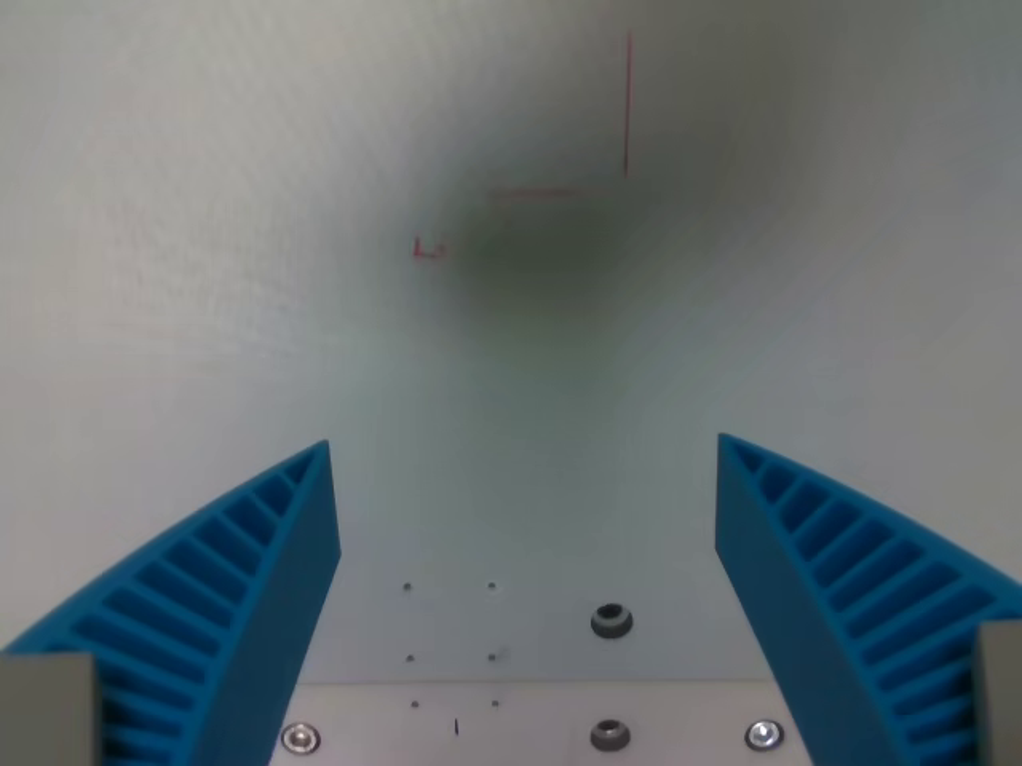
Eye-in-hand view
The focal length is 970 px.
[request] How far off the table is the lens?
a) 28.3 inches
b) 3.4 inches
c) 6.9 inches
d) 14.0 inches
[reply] d
